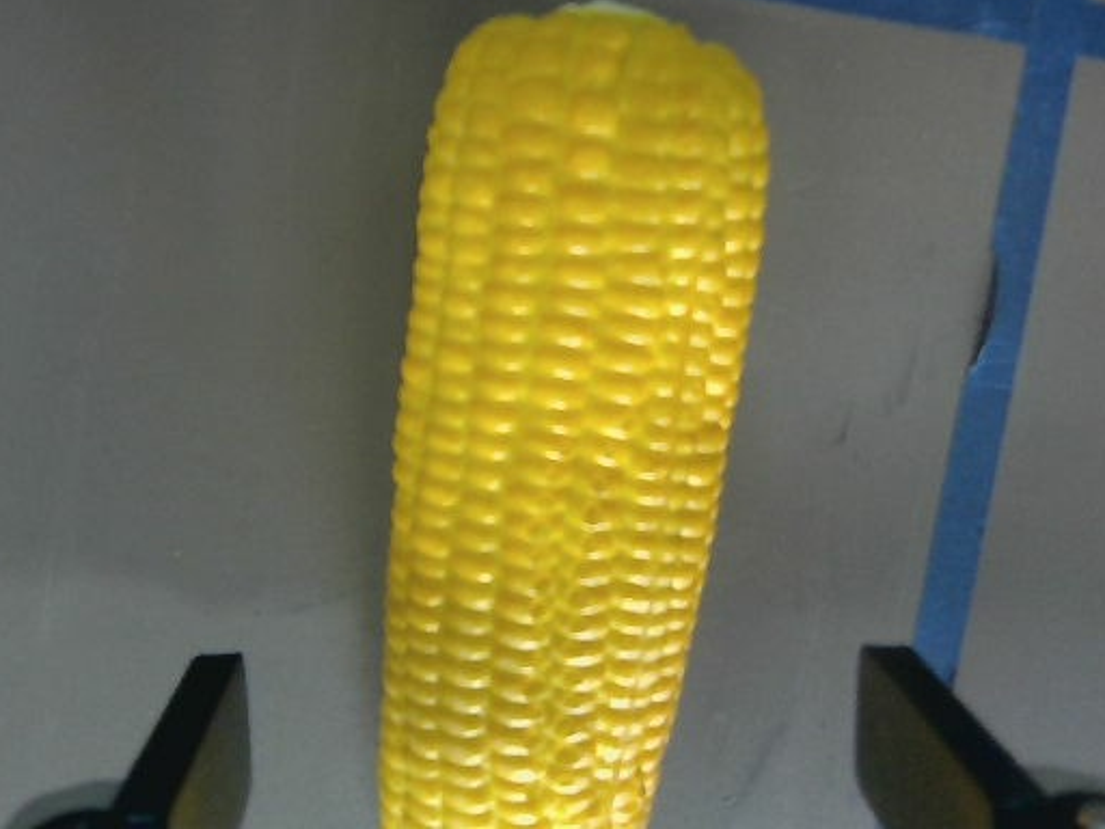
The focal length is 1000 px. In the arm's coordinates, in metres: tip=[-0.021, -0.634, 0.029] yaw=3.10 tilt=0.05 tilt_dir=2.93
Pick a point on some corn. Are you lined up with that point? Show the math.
Corn: at (596, 182)
Going straight down, the gripper lands at: (542, 672)
Error right in the image ≈ 0.004 m
Error up in the image ≈ 0.078 m
Image right, in the arm's axes = (cos(yaw), sin(yaw)) = (cos(3.10), sin(3.10)) = (-0.999, 0.042)
Image up, in the arm's axes = (-sin(yaw), cos(yaw)) = (-0.042, -0.999)
Move = error right × image right + error up × image up = 0.004 × (-0.999, 0.042) + 0.078 × (-0.042, -0.999) = (-0.007, -0.078) m
Goal = tip + move = (-0.021, -0.634) + (-0.007, -0.078) = (-0.028, -0.712) m
Distance to move = √((-0.007)² + (-0.078)²) = 0.078 m
Lined up (within 0.02 m)? 0.078 ≥ 0.02, so no
